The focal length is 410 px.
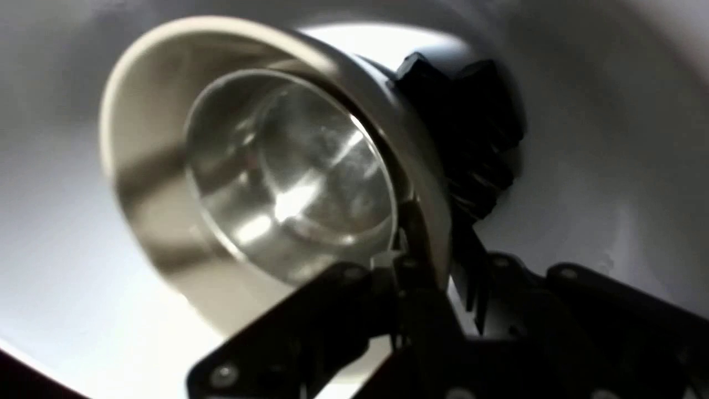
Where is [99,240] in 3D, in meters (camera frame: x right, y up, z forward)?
(-0.125, -0.019, 0.197)

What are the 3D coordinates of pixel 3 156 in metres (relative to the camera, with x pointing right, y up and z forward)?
(-0.145, 0.018, 0.167)

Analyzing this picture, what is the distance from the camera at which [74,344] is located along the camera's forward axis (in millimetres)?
193

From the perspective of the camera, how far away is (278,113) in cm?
20.7

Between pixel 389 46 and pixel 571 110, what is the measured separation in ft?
0.309

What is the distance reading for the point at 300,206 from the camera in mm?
229

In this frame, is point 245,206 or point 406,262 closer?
point 406,262

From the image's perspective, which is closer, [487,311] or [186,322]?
[487,311]

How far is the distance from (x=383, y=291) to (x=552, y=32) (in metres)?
0.144

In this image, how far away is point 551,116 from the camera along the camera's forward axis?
0.199 meters

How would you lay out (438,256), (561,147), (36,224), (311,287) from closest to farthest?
(311,287) → (438,256) → (36,224) → (561,147)

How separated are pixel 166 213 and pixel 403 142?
0.131 metres

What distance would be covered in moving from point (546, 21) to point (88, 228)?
0.231 meters

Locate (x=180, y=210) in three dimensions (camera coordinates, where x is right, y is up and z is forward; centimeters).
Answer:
(-9.0, -0.5, 20.7)

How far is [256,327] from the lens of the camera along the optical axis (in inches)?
3.82

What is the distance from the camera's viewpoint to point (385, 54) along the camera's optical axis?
0.211m

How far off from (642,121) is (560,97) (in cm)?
3.6

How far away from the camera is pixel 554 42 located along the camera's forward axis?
7.29 inches

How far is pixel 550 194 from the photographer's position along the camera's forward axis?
207mm

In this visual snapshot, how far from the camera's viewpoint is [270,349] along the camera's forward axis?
0.089 meters

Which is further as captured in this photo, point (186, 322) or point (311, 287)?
point (186, 322)

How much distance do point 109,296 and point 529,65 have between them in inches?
9.26

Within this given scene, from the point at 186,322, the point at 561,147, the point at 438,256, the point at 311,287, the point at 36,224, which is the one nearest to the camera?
the point at 311,287
